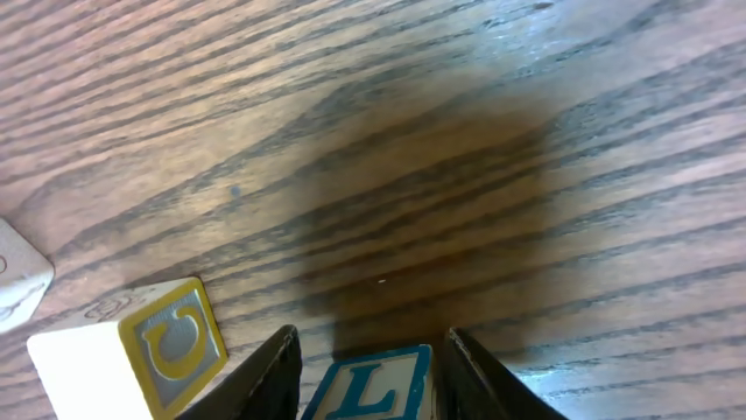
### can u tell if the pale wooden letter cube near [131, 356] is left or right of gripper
Left.

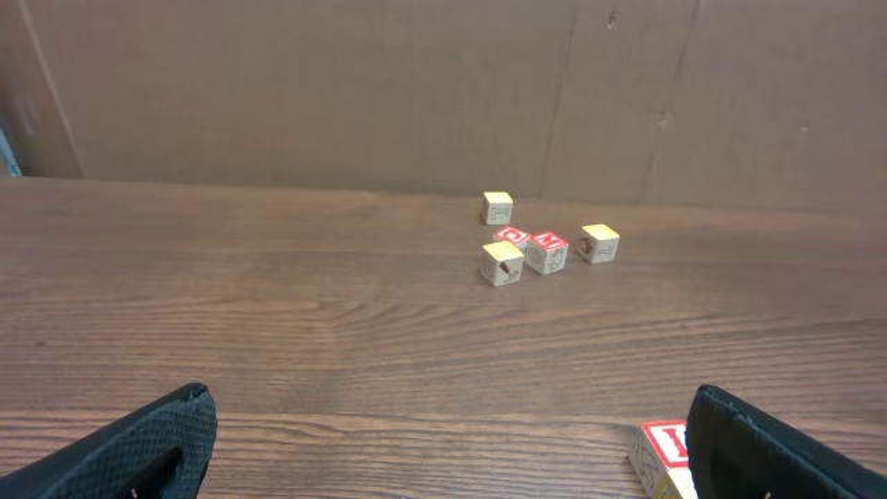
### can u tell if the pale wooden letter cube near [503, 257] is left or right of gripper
Right.

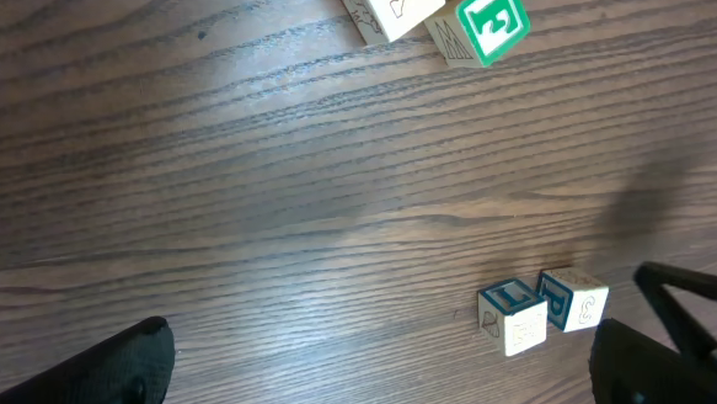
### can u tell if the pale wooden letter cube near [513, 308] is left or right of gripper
Right.

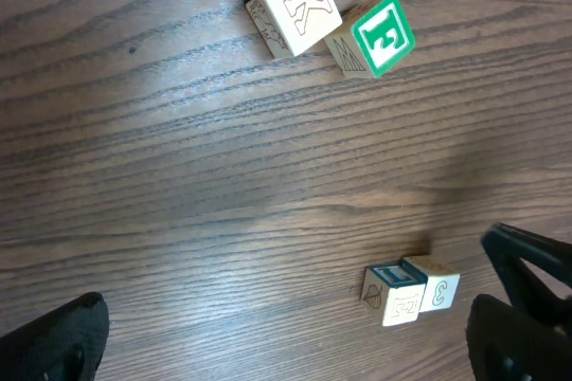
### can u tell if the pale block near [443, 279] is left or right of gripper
Right.

